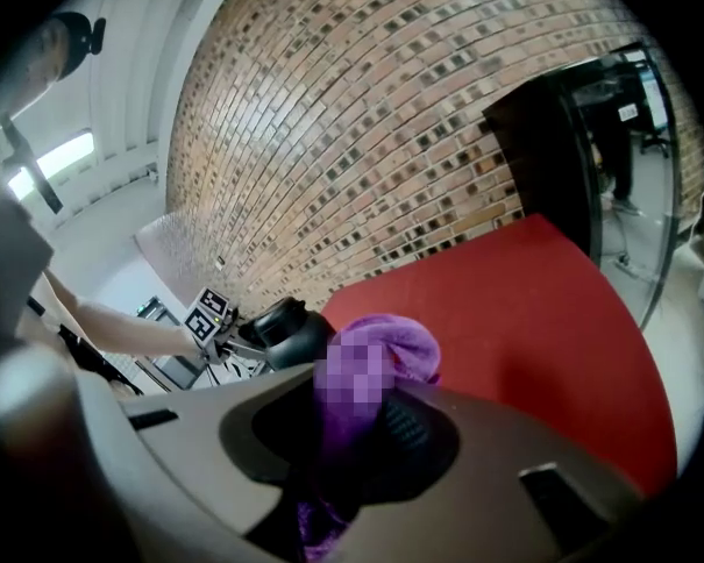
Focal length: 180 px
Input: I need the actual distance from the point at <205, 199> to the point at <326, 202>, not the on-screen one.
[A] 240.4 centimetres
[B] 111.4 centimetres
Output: B
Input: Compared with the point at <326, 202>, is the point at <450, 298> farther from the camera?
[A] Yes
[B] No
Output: B
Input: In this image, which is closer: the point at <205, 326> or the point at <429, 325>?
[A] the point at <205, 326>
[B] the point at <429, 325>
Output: A
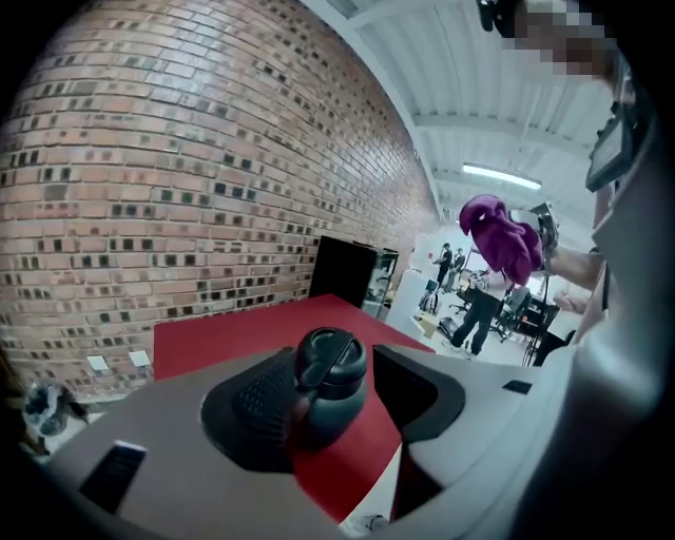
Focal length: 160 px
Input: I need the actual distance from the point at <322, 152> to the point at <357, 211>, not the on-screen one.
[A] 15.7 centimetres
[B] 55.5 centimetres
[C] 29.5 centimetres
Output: B
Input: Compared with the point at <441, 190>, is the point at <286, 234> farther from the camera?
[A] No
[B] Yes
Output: A
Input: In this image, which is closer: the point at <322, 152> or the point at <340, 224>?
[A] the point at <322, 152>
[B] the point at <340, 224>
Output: A
